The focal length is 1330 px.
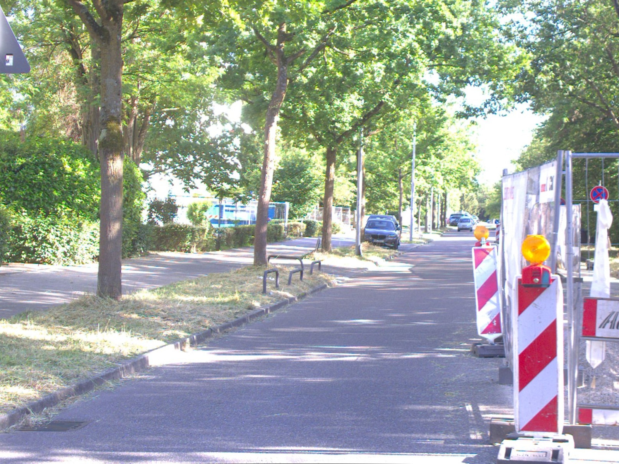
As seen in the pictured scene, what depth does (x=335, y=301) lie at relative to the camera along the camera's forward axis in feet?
83.8

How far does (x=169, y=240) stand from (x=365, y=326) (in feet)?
87.1

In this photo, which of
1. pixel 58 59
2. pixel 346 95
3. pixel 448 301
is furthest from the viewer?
pixel 346 95

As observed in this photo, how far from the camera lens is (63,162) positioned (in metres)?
33.2

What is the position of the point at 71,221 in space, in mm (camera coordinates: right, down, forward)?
(-5757, -242, 32005)

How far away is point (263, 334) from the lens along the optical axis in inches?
723

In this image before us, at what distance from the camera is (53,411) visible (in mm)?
10913

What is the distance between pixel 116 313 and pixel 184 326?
1181 millimetres

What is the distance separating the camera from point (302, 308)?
2335cm

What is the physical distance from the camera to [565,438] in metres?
8.68

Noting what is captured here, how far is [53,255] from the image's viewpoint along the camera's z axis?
104 feet

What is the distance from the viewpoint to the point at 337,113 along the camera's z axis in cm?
4243

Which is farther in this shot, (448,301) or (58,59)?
(58,59)

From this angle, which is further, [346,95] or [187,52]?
[346,95]

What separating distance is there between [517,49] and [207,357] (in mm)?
29519

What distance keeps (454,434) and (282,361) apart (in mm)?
5356

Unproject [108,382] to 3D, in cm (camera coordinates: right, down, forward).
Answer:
(-189, 141, 1246)

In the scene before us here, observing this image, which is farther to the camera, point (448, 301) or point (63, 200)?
point (63, 200)

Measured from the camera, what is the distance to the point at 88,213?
32925 millimetres

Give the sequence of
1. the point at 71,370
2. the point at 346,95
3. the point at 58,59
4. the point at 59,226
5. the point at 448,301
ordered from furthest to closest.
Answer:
1. the point at 346,95
2. the point at 58,59
3. the point at 59,226
4. the point at 448,301
5. the point at 71,370

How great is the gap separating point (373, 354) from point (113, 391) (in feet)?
13.4

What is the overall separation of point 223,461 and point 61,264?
78.2 ft

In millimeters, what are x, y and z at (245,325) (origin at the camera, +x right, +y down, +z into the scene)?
(-933, 1350, 19163)
